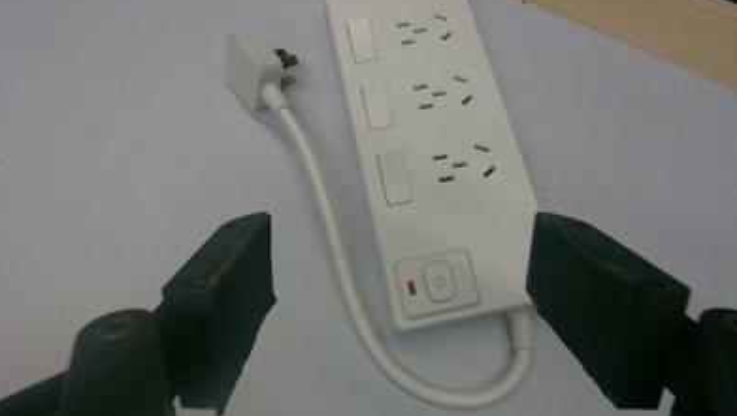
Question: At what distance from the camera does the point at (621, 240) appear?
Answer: ~23.1 centimetres.

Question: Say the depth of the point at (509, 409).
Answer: ~20.4 centimetres.

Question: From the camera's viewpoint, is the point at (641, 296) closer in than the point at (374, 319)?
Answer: Yep.

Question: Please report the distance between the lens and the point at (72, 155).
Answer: ~24.6 centimetres.

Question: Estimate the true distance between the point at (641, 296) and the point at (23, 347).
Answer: ~27.6 centimetres.

